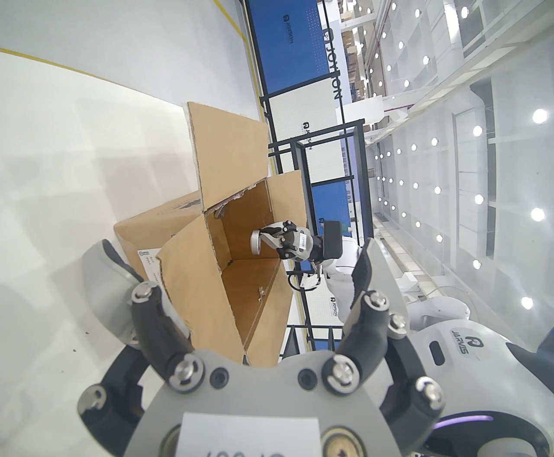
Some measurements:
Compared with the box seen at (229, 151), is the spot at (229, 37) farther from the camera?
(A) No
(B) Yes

(B) Yes

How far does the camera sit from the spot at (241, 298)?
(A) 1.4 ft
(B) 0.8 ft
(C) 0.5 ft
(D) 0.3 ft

(A) 1.4 ft

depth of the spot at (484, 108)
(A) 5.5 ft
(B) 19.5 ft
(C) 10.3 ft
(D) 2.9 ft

(C) 10.3 ft

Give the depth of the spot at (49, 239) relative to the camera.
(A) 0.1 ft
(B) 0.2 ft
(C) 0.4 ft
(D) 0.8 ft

(D) 0.8 ft

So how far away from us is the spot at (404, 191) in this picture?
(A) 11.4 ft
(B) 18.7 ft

(B) 18.7 ft

